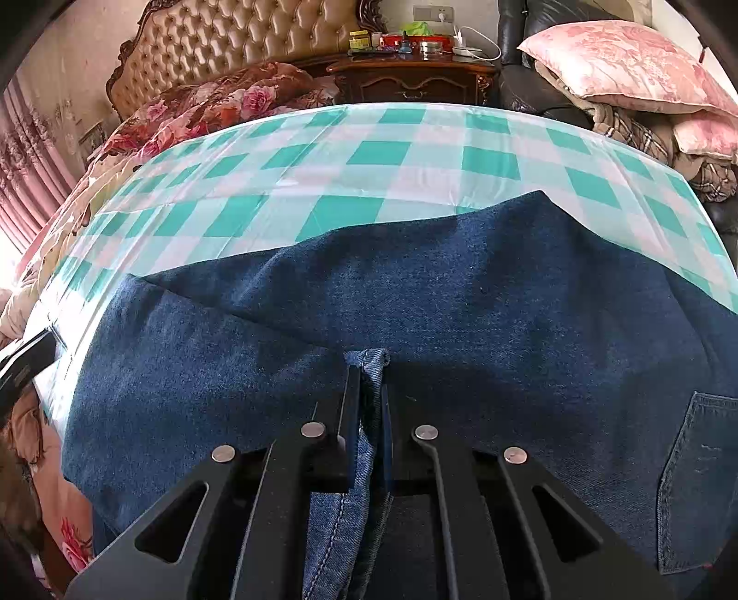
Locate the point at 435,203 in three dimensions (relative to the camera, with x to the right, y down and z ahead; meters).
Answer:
(0.049, -0.079, 0.206)

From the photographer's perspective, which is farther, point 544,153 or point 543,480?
point 544,153

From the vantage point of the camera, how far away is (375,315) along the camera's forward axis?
0.142m

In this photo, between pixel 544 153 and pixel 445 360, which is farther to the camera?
pixel 544 153

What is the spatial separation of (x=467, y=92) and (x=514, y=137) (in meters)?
0.715

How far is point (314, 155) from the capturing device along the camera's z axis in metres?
0.282

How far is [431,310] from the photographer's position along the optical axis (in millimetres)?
135

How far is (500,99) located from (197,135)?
859 millimetres

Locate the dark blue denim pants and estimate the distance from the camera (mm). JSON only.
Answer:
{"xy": [415, 296], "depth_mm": 141}

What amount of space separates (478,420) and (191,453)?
0.484ft

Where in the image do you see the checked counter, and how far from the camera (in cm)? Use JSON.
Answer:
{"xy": [369, 153], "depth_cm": 26.6}

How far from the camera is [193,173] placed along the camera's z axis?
0.348 metres

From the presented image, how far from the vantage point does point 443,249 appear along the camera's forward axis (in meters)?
0.149

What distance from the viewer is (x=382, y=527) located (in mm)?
88

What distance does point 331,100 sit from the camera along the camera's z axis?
2.792 feet

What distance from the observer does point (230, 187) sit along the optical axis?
28.2cm

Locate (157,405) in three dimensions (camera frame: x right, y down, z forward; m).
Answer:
(-0.132, 0.062, 0.130)

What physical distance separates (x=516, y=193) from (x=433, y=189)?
2.85 inches

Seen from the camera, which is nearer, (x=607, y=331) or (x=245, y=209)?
(x=607, y=331)
